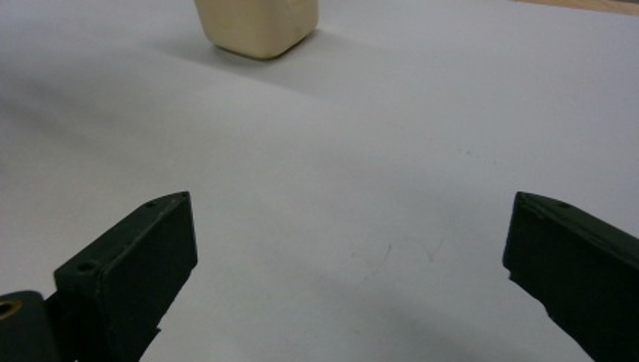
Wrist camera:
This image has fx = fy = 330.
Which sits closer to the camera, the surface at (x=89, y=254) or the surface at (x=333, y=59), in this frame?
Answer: The surface at (x=89, y=254)
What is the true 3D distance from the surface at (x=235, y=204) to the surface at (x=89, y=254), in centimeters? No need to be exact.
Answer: ~11 centimeters
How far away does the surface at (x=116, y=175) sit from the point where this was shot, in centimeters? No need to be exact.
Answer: ~19 centimeters
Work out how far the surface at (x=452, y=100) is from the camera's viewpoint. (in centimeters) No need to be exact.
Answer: ~22 centimeters
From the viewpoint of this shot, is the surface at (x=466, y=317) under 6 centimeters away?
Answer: No
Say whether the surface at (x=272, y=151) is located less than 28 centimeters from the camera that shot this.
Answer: Yes
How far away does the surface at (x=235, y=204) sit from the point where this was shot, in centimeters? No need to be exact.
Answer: ~17 centimeters
